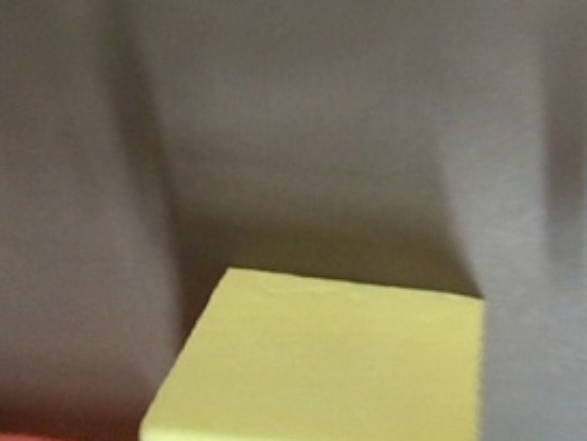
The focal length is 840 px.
From the lens, the surface at (x=560, y=368) is about 20 cm away.
The camera is separated from the surface at (x=151, y=289) by 22 cm.
In the depth comparison of the surface at (x=250, y=386) and the surface at (x=220, y=244), the closer one is the surface at (x=250, y=386).
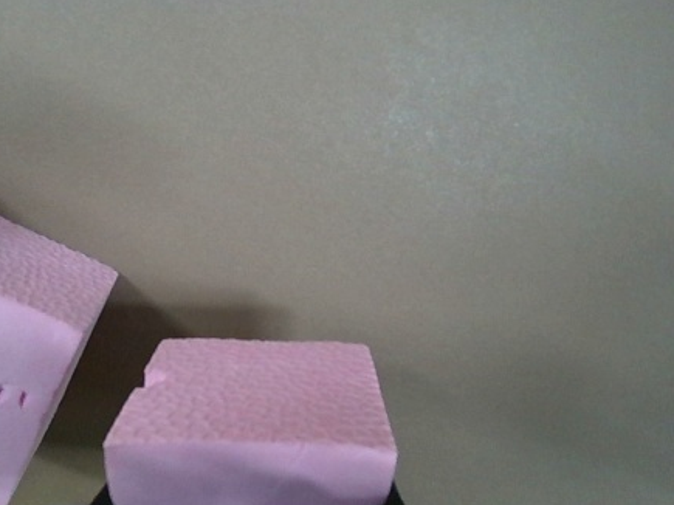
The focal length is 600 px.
From the lens, the surface at (x=104, y=414) is about 21 cm away.
The camera is separated from the surface at (x=375, y=101) by 21 cm.
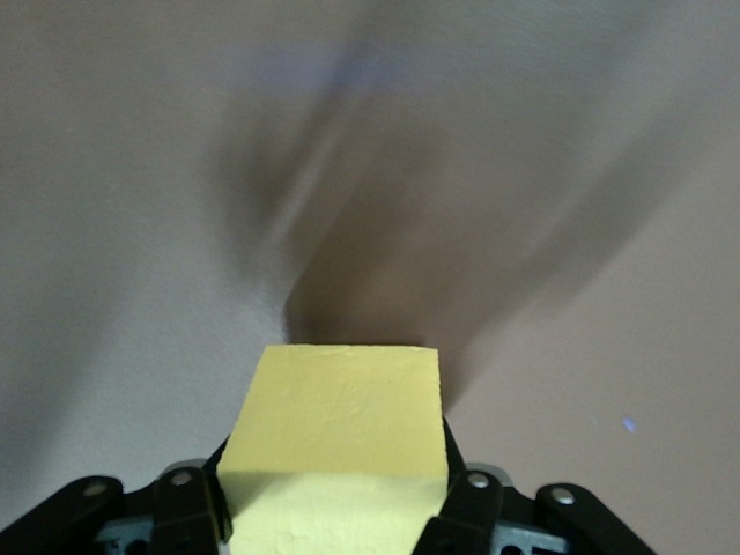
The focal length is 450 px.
From the lens, the surface at (x=69, y=195) is about 16 cm away.
The camera is separated from the surface at (x=253, y=220) by 16 cm.
